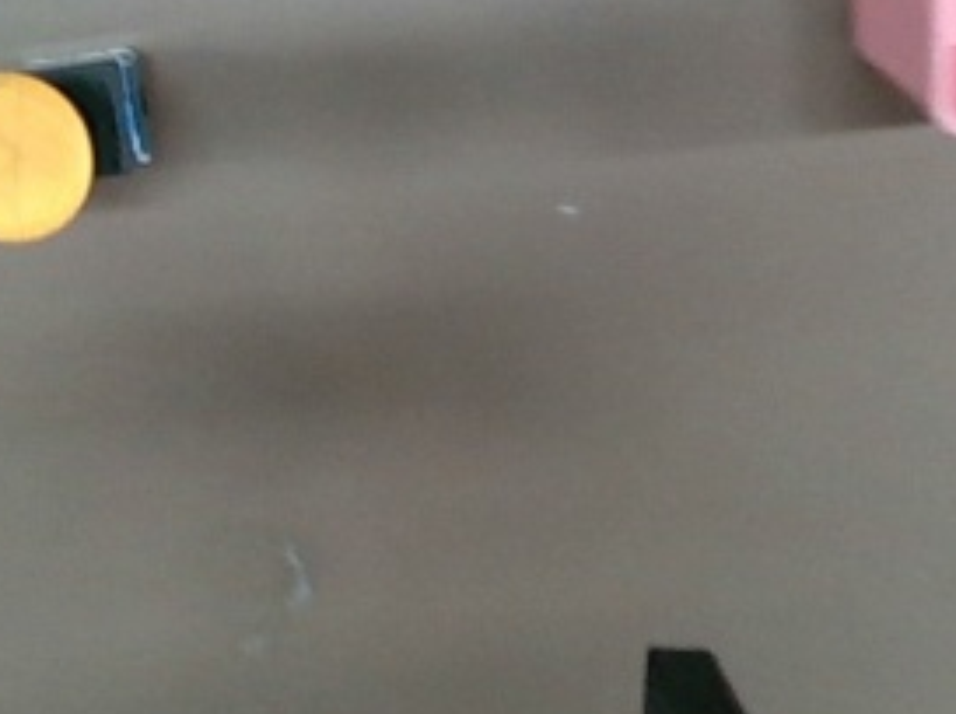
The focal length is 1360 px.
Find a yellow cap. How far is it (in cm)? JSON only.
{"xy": [8, 141], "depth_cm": 30.4}
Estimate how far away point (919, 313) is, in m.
0.401
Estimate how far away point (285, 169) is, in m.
0.387
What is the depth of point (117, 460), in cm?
40.8
